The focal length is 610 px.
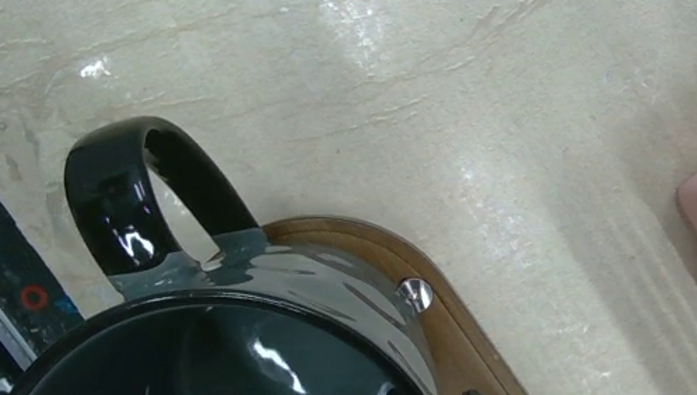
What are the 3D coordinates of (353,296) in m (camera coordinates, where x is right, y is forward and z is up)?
(0.001, 0.133, -0.022)

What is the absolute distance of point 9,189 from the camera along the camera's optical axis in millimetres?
236

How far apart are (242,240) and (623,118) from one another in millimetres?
141

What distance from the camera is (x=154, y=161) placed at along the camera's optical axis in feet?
0.454

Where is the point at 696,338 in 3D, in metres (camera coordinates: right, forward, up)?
(0.133, 0.211, -0.053)

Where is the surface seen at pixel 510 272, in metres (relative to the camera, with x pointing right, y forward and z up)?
(0.060, 0.218, -0.028)

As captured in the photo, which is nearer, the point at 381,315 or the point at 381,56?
the point at 381,315

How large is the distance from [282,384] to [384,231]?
0.200 ft

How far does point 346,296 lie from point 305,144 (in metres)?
0.102

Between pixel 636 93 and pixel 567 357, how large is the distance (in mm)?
101

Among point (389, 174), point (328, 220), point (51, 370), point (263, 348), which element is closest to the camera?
point (51, 370)

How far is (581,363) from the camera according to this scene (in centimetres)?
21.8

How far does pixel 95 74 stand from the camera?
22.9 cm

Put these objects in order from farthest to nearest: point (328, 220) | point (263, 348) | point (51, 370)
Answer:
point (328, 220)
point (263, 348)
point (51, 370)

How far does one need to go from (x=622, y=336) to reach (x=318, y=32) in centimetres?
15.7

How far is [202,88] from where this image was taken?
22.6 cm

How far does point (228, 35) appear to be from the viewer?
223 mm

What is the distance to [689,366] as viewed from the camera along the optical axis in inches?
8.37

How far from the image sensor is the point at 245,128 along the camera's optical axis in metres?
0.225

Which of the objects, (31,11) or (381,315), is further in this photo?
(31,11)

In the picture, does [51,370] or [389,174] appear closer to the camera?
[51,370]

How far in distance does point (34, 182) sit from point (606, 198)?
0.675 feet

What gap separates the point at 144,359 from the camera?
0.484 ft
